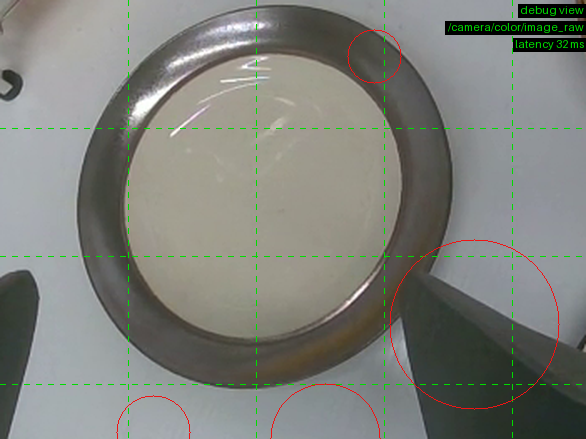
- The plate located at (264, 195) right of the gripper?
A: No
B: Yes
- B
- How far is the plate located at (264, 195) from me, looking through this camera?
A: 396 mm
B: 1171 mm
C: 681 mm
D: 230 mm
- A
